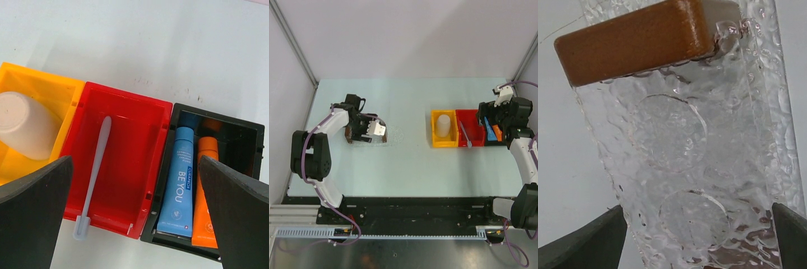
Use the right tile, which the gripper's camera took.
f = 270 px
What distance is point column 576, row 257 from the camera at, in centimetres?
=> 6.5 centimetres
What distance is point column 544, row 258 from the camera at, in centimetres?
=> 5.3 centimetres
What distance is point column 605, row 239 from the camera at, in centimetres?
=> 8.3 centimetres
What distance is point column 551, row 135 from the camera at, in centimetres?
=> 22.9 centimetres
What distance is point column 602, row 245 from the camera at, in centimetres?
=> 8.1 centimetres
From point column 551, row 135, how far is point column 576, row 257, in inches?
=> 7.1 inches
